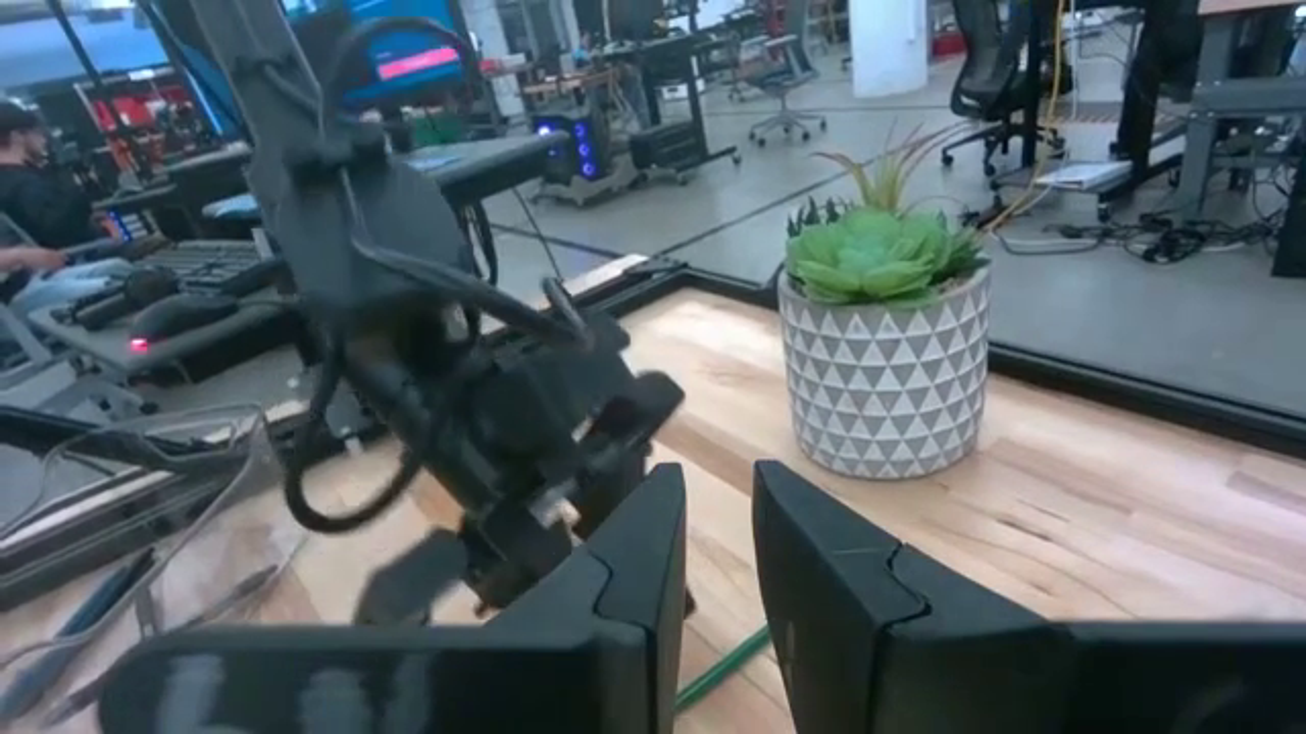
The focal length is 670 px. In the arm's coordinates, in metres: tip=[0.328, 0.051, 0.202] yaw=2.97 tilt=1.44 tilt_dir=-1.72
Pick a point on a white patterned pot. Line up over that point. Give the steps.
White patterned pot: at (886, 365)
Spot straight below the gripper: below the image
Offset right in the image: about 0.106 m
Offset up in the image: about 0.262 m
Image right, in the arm's axes = (cos(yaw), sin(yaw)) = (cos(2.97), sin(2.97)) = (-0.985, 0.171)
Image up, in the arm's axes = (-sin(yaw), cos(yaw)) = (-0.171, -0.985)
Move = offset right * image right + offset up * image up = 0.106 * (-0.985, 0.171) + 0.262 * (-0.171, -0.985) = (-0.149, -0.240) m
New position = tip + move = (0.328, 0.051) + (-0.149, -0.240) = (0.179, -0.189) m
Distance to move = sqrt((-0.149)^2 + (-0.240)^2) = 0.282 m
Lined up already (within 0.02 m)? 0.282 >= 0.02, so no
